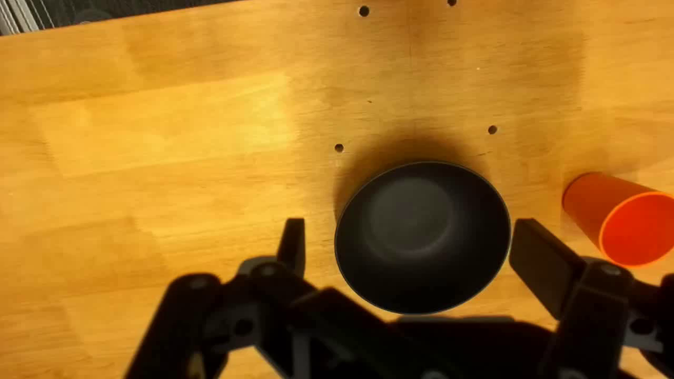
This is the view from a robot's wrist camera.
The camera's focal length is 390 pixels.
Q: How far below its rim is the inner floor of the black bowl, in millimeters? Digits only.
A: 58
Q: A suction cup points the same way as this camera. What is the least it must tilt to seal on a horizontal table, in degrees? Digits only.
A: 22
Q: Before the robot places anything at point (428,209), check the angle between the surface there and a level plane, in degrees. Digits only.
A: 0
